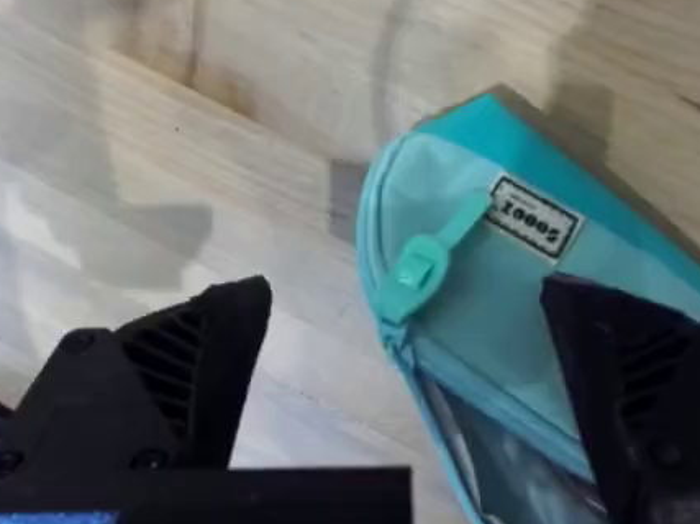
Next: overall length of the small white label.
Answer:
3.1 cm
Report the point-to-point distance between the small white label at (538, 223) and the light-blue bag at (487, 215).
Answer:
1.8 cm
